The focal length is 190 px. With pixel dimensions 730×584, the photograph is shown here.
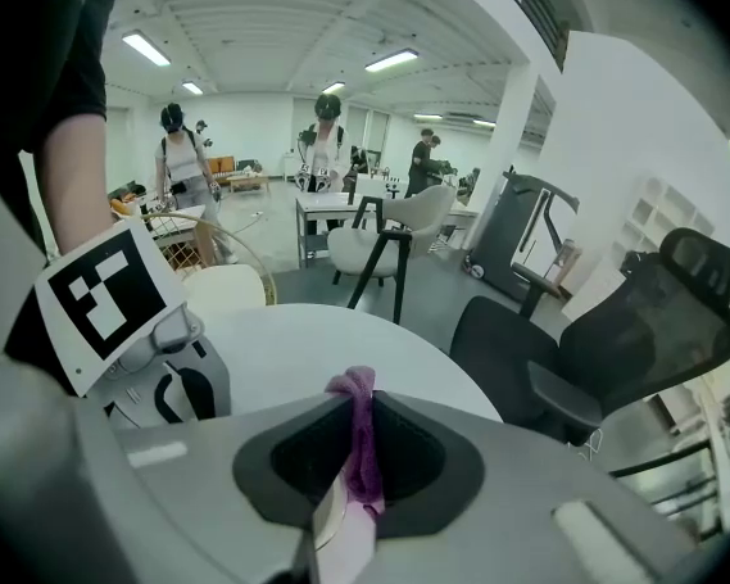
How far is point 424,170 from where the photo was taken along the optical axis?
2655mm

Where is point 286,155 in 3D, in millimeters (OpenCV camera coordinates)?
(-2137, -3732, 4524)

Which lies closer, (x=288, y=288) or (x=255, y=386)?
(x=255, y=386)

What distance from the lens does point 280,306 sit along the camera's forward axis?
29.9 centimetres

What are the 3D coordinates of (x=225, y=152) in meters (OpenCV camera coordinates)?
(-3.705, -3.730, 3.864)

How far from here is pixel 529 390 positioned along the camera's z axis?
26.7 centimetres

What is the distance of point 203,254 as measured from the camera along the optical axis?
43.67 inches

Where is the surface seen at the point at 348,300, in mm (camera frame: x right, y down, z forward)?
(-115, 61, 1337)

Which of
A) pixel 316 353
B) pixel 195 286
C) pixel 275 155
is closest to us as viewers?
pixel 316 353

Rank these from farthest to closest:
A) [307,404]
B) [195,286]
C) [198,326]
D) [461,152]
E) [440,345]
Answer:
[461,152]
[440,345]
[195,286]
[198,326]
[307,404]

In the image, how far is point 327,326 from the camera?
11.07 inches

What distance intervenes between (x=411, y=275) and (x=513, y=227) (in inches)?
40.30

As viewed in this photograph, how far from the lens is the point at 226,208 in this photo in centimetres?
310.2

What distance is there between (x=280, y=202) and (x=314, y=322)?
4.00 meters

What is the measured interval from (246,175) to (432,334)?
208.16 inches

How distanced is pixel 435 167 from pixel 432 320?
2.44 meters

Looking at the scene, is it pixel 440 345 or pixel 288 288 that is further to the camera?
pixel 288 288

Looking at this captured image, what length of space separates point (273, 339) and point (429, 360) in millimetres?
217

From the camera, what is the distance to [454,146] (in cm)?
367.0

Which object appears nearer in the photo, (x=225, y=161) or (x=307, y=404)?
(x=307, y=404)

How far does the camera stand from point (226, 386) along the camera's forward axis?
0.501 ft

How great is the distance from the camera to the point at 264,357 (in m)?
0.23

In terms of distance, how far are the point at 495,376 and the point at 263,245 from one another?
8.169 feet
